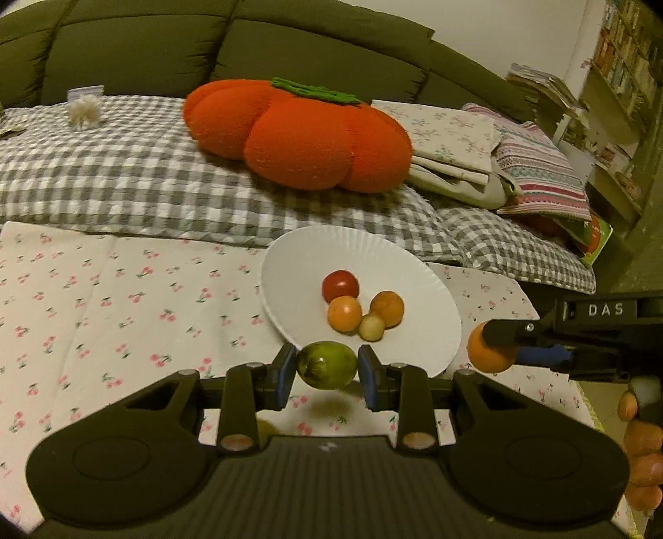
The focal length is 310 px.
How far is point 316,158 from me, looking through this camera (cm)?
33.1 cm.
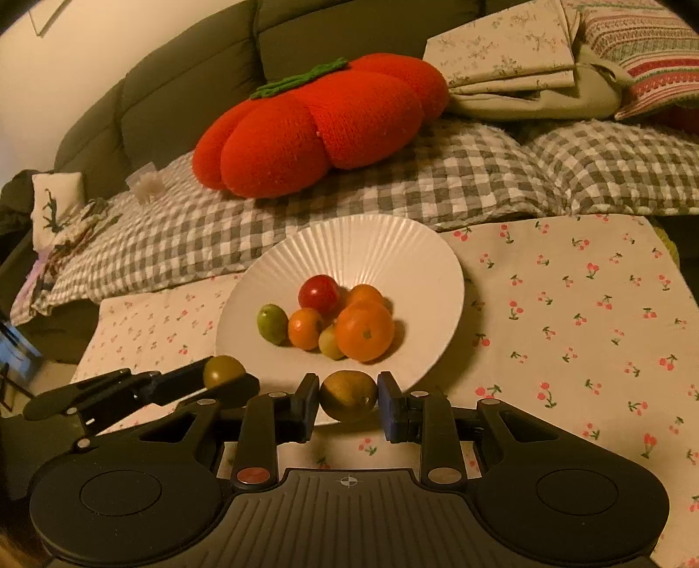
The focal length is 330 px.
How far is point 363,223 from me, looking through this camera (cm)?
31.1 cm.
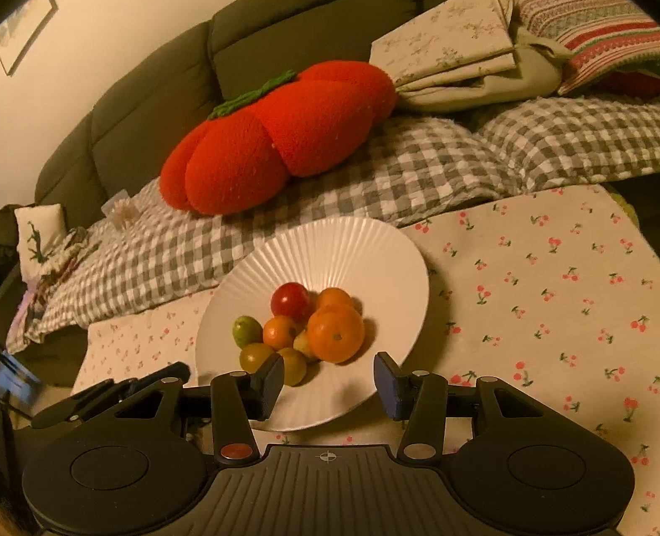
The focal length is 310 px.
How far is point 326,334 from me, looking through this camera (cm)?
20.8 cm.
